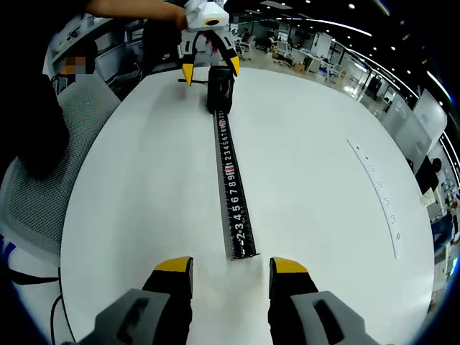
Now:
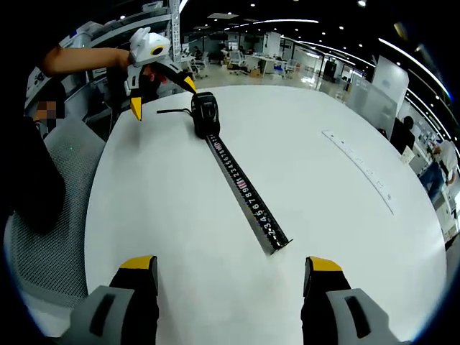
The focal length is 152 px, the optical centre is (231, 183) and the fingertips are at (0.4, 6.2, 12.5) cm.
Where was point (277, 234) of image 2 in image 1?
[246, 240]
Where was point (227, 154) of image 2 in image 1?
[228, 133]
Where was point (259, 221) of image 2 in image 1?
[232, 218]
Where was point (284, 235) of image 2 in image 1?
[253, 244]
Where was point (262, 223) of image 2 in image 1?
[234, 221]
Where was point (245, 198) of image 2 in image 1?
[227, 186]
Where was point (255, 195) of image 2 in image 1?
[239, 186]
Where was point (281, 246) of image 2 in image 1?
[245, 256]
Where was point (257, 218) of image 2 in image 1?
[231, 213]
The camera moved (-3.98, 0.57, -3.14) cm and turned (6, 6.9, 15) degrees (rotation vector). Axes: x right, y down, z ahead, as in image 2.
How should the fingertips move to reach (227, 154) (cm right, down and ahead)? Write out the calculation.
Match in image 1: (228, 133)
Lens distortion: small
Corrected for the turn = (228, 133) rotated by (-6, -6.9, -15) degrees = (199, 154)
Disparity in x = 199 - 227 = -28 px
Pixels from centre = 199 - 231 = -32 px
Depth = (focal length * move right - pixels from centre * move ahead) / disparity = (152 * (-3.98) - (-32) * (-3.14)) / (-28) = (-604.96 - 100.48) / (-28) = -705.44 / (-28) = 25.2 cm
Right of the camera = (x - centre x) * depth / focal length = (227 - 231) * 25.2 / 152 = -0.7 cm
Down from the camera = (y - centre y) * depth / focal length = (154 - 183) * 25.2 / 152 = -4.8 cm
Offset = (right, down, depth) - fingertips = (-0.7, -4.8, 25.2) - (0.4, 6.2, 12.5) = (-1.1, -11.0, 12.7) cm
If I closed now, would that point be between the fingertips? no
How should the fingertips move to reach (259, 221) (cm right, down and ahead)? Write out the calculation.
Match in image 1: (232, 218)
Lens distortion: small
Corrected for the turn = (232, 218) rotated by (-6, -6.9, -15) degrees = (225, 236)
Disparity in x = 225 - 259 = -34 px
Pixels from centre = 225 - 231 = -6 px
Depth = (focal length * move right - pixels from centre * move ahead) / disparity = (152 * (-3.98) - (-6) * (-3.14)) / (-34) = (-604.96 - 18.84) / (-34) = -623.8 / (-34) = 18.3 cm
Right of the camera = (x - centre x) * depth / focal length = (259 - 231) * 18.3 / 152 = 3.4 cm
Down from the camera = (y - centre y) * depth / focal length = (221 - 183) * 18.3 / 152 = 4.6 cm
Offset = (right, down, depth) - fingertips = (3.4, 4.6, 18.3) - (0.4, 6.2, 12.5) = (3.0, -1.6, 5.8) cm
If I closed now, would that point be between the fingertips? no
